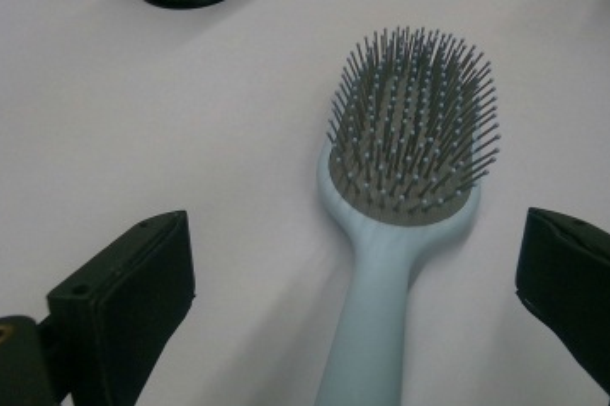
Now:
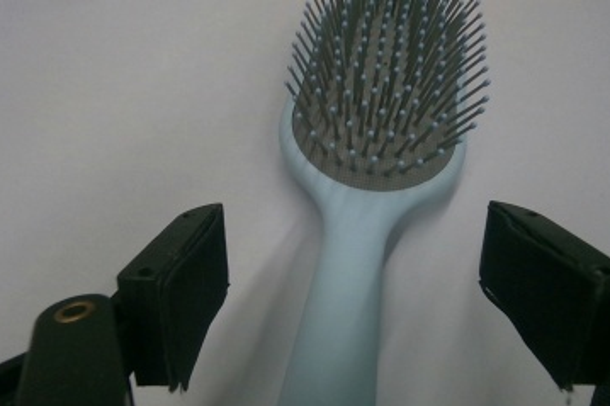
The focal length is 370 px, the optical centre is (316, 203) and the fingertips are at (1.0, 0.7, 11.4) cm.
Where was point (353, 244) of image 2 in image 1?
[381, 271]
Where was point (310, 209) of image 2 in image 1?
[342, 241]
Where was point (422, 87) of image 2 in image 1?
[441, 139]
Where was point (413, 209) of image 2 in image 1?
[434, 244]
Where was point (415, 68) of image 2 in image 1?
[436, 123]
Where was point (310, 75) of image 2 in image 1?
[346, 127]
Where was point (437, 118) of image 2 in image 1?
[455, 165]
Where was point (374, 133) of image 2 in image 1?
[401, 176]
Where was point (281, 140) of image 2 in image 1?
[318, 180]
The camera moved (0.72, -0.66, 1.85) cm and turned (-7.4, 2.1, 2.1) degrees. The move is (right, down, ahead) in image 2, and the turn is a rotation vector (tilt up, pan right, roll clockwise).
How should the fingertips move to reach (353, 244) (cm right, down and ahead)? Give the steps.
Same point in image 1: (381, 271)
Lens distortion: small
Corrected for the turn = (381, 271) rotated by (7.4, -2.1, -2.1) degrees = (368, 220)
Parallax in y = 220 - 244 = -24 px
Pixels from centre = 220 - 203 = 17 px
Depth = (focal length * move down - pixels from centre * move ahead) / parallax = (370 * (-0.66) - 17 * 1.85) / (-24) = (-244.2 - 31.45) / (-24) = -275.65 / (-24) = 11.5 cm
Right of the camera = (x - centre x) * depth / focal length = (353 - 316) * 11.5 / 370 = 1.1 cm
Down from the camera = (y - centre y) * depth / focal length = (244 - 203) * 11.5 / 370 = 1.3 cm
From the fingertips = (right, down, depth) - fingertips = (1.1, 1.3, 11.5) - (1.0, 0.7, 11.4) = (0.1, 0.6, 0.1) cm
Between the fingers? yes
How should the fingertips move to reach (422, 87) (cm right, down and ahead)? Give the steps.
Same point in image 1: (441, 139)
Lens distortion: small
Corrected for the turn = (441, 139) rotated by (7.4, -2.1, -2.1) degrees = (426, 85)
Parallax in x = 426 - 422 = 4 px, too small to triangulate
Depth by eye: about 12.6 cm
Right of the camera = (x - centre x) * depth / focal length = (422 - 316) * 12.6 / 370 = 3.6 cm
Down from the camera = (y - centre y) * depth / focal length = (87 - 203) * 12.6 / 370 = -4.0 cm
From the fingertips = (right, down, depth) - fingertips = (3.6, -4.0, 12.6) - (1.0, 0.7, 11.4) = (2.6, -4.7, 1.2) cm
Between the fingers? no
